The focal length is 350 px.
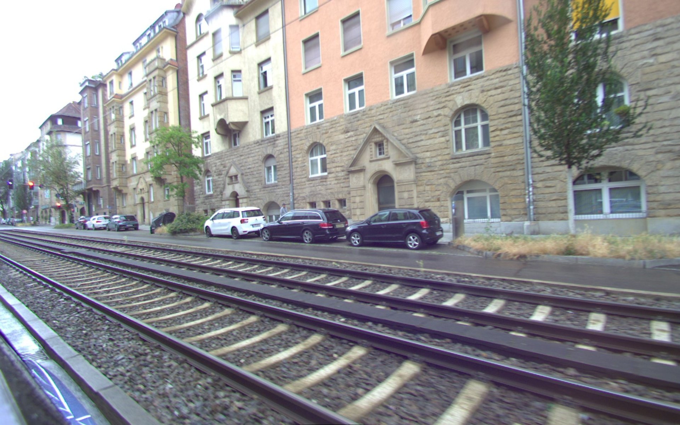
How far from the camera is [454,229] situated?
13564 mm

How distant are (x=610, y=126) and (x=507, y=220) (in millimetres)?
5803

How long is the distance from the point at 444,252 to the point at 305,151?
42.9ft

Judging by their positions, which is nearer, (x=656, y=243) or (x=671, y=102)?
(x=656, y=243)

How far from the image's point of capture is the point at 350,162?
19287 millimetres

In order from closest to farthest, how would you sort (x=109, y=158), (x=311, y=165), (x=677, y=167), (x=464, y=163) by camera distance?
(x=677, y=167), (x=464, y=163), (x=311, y=165), (x=109, y=158)

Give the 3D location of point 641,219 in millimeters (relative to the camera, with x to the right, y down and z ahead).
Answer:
(10371, 256, 11942)

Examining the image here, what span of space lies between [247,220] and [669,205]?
56.1 feet

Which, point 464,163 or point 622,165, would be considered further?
point 464,163

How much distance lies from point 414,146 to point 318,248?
7.23m

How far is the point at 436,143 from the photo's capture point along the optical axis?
646 inches

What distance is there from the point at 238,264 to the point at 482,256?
722 centimetres

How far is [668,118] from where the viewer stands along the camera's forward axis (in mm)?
11241

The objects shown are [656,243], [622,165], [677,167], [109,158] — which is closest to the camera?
[656,243]

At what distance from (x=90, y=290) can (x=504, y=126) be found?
14.9 m

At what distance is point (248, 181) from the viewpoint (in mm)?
26105

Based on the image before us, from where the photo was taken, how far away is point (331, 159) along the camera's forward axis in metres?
20.6

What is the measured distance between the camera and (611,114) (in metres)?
10.1

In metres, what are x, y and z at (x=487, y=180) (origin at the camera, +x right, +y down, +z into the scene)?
(6.61, -1.28, 15.34)

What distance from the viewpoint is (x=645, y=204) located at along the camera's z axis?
12086 mm

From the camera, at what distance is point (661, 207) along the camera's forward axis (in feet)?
37.6

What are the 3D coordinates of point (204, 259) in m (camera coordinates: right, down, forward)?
(-4.38, 1.58, 11.85)

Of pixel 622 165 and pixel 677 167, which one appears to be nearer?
pixel 677 167
